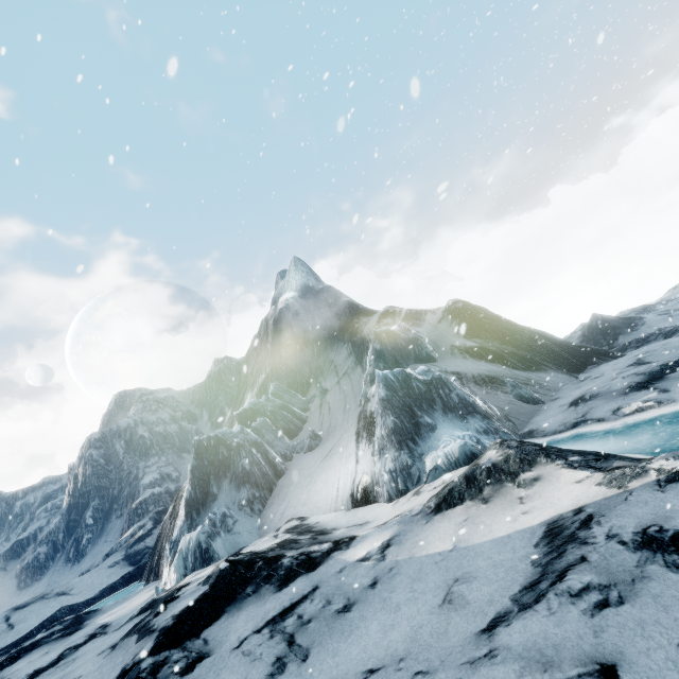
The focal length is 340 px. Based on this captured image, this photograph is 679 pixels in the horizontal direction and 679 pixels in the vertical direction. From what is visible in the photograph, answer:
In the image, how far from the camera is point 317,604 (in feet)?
24.8

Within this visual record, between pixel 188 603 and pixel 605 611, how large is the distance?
1006cm

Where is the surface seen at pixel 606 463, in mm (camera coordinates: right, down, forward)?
(5876, 2722, 7477)

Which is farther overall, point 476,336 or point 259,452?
point 476,336

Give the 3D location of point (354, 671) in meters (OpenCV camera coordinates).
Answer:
(0.24, 5.12, 5.24)

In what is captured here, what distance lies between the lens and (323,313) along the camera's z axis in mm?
47125

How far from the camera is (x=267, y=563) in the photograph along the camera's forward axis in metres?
10.2

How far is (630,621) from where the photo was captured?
12.0 ft

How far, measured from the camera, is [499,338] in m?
27.5

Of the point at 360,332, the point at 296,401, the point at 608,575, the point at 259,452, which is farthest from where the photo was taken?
the point at 360,332

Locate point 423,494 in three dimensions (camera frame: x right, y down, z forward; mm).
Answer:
(2913, 5369, 11727)

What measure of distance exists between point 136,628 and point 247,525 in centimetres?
968

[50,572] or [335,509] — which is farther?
[50,572]

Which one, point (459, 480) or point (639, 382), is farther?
point (639, 382)

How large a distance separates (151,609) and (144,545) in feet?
99.3

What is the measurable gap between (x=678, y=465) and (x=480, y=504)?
4276 millimetres

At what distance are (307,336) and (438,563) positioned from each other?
37746mm

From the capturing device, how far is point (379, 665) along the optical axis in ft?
16.6

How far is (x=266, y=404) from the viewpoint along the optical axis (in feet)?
108

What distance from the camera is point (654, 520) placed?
4.69m

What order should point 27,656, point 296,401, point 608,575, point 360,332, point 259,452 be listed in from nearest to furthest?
point 608,575 → point 27,656 → point 259,452 → point 296,401 → point 360,332

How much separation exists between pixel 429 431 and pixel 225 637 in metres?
11.6

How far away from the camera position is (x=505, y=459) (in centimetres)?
949
